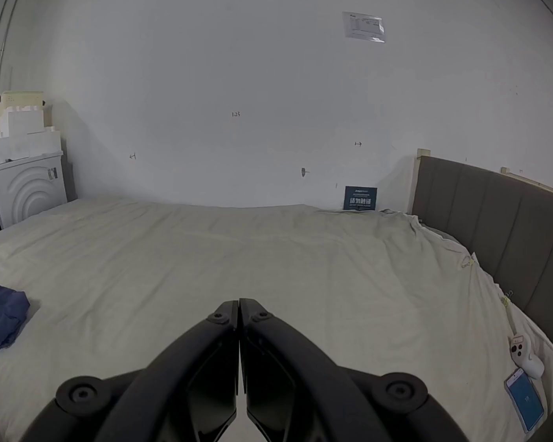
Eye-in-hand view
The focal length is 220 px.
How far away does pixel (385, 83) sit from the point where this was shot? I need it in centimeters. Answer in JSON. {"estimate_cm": 90.8}
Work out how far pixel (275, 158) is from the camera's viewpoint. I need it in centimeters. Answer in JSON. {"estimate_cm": 107.5}
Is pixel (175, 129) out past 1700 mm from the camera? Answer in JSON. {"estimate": false}
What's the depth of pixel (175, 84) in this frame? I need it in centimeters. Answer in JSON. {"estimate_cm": 94.3}
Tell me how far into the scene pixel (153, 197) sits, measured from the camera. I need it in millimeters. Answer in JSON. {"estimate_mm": 1172}
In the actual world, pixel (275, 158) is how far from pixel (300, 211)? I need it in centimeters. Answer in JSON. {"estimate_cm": 29.1}
